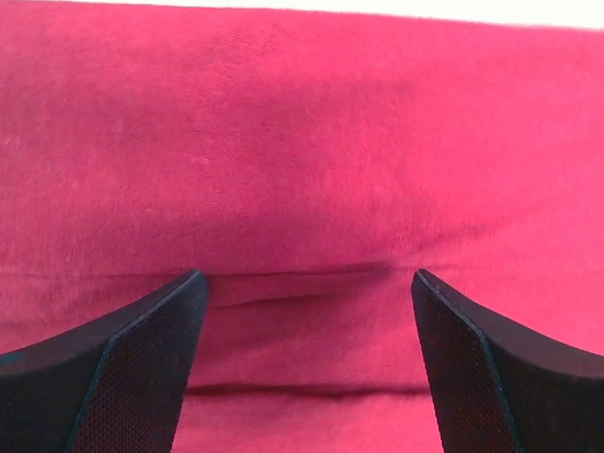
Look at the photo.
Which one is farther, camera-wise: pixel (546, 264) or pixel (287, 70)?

pixel (546, 264)

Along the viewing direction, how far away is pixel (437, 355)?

approximately 0.118 m

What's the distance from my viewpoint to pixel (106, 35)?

approximately 0.135 m

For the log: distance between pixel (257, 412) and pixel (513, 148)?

approximately 0.147 m

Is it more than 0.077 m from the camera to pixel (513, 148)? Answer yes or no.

yes

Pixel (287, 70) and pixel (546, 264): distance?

approximately 0.138 m

